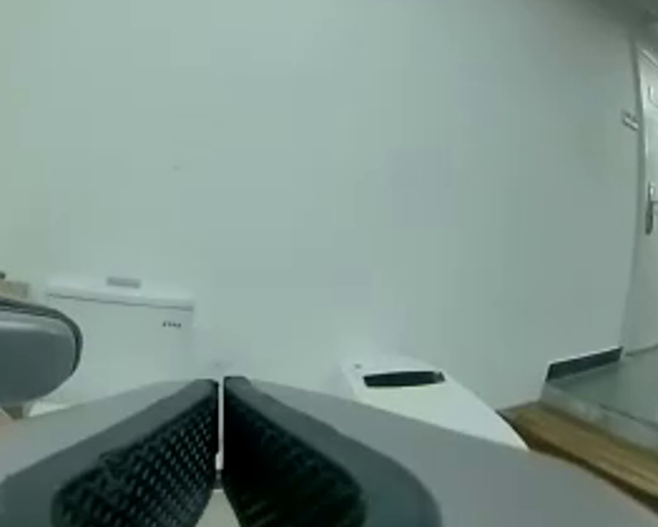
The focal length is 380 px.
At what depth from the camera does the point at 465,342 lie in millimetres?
1595

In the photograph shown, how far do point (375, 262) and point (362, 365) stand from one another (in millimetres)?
341

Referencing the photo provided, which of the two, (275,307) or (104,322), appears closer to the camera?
(104,322)

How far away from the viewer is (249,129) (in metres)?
1.067

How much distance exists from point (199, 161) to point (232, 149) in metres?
0.107

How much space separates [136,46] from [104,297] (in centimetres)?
72.8

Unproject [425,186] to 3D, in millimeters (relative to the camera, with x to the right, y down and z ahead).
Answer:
(359, -270, 1394)

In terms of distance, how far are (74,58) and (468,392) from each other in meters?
1.523

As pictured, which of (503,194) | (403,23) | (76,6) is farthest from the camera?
(503,194)

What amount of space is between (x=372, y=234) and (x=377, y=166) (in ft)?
0.757

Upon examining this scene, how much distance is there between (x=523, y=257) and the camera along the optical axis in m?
1.704

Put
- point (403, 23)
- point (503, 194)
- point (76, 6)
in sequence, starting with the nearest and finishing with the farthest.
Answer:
1. point (76, 6)
2. point (403, 23)
3. point (503, 194)

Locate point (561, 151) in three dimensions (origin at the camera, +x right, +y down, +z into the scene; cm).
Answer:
(117.3, -49.6, 178.0)

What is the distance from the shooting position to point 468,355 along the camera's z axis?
1.614m

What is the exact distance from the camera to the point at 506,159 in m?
1.584

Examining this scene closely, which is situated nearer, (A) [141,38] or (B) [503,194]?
(A) [141,38]

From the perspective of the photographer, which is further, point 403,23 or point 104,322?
point 403,23

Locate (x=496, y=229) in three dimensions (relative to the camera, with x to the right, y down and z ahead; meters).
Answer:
(0.698, -0.123, 1.594)

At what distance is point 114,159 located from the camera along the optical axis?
0.899 m

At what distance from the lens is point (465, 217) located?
59.24 inches

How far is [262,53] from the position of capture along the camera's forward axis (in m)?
1.048

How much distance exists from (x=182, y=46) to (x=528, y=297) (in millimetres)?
1761

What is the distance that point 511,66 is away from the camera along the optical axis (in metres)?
1.563
